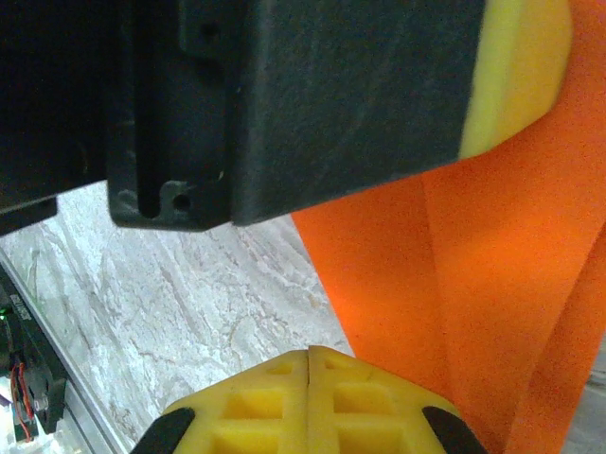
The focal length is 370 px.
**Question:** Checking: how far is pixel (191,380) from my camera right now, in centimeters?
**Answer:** 17.9 cm

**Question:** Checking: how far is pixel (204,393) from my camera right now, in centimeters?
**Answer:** 7.0 cm

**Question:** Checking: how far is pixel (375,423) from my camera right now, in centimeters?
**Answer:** 5.9 cm

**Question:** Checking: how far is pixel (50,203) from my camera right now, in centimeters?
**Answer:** 6.0 cm

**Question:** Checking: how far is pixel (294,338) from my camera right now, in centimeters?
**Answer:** 13.3 cm

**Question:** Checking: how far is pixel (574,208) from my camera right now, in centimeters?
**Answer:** 7.7 cm

